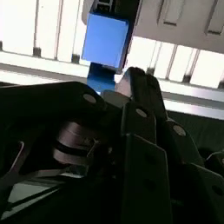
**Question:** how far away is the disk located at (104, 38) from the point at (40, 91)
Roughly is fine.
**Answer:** That's roughly 0.08 metres.

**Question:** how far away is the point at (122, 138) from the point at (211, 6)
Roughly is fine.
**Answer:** That's roughly 0.25 metres.

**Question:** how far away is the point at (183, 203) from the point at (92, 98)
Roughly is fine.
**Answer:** That's roughly 0.05 metres.

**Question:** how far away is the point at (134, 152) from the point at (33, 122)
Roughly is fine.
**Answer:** That's roughly 0.03 metres.

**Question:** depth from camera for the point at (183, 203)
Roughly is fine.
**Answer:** I'd say 0.09 metres.

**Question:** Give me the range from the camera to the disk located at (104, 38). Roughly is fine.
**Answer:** Close to 0.18 metres.

